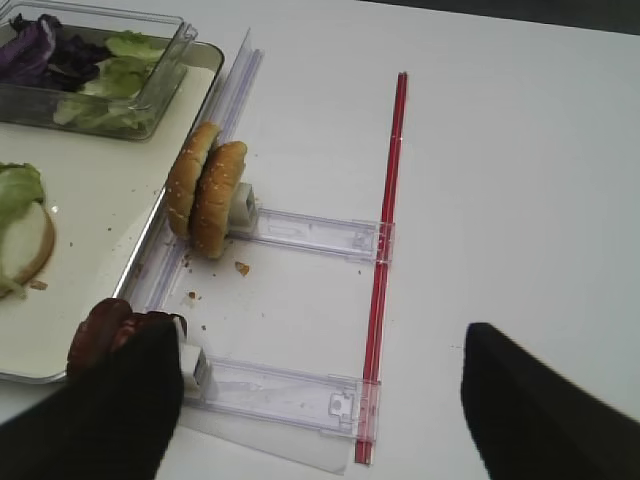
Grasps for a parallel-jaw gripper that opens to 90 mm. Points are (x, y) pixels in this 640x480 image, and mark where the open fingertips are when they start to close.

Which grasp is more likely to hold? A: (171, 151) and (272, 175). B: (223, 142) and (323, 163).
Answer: A

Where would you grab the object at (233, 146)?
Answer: [[155, 172], [274, 173]]

